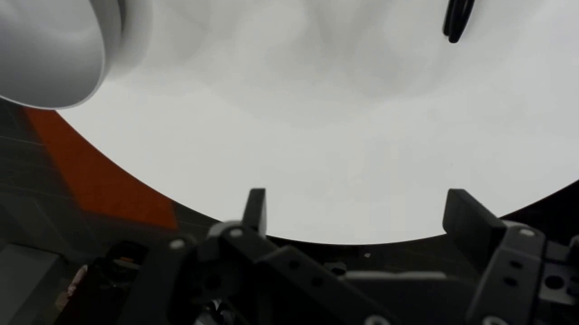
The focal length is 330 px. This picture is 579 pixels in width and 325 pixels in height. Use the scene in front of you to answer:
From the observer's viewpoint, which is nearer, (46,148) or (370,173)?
(370,173)

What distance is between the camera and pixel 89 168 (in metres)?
1.597

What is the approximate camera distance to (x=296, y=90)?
0.314 m

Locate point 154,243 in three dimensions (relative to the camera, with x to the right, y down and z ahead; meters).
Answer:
(-0.846, 0.493, 2.040)

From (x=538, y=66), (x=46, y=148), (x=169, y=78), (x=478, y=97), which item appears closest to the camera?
(x=538, y=66)

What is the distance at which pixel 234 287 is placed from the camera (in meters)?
0.117

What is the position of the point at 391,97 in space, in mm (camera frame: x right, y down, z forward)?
(91, -61, 304)

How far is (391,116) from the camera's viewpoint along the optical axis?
1.049 feet

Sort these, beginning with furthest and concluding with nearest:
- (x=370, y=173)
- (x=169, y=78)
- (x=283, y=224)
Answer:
(x=283, y=224) → (x=370, y=173) → (x=169, y=78)

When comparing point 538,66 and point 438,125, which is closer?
point 538,66

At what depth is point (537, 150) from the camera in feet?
1.077

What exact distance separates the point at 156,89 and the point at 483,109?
1.037 feet

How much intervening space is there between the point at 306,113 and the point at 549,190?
0.932 feet

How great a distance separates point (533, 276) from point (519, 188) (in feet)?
1.119

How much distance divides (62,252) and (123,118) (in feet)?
8.486

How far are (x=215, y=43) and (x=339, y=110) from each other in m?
0.130

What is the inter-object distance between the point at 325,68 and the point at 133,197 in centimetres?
167.5

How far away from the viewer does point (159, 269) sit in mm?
95

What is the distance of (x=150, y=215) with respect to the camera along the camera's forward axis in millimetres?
1818

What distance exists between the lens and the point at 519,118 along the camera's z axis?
304mm

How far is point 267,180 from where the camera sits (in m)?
0.416

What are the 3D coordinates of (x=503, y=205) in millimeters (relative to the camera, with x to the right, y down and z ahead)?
(251, 50, 395)

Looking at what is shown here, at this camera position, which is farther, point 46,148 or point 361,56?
point 46,148
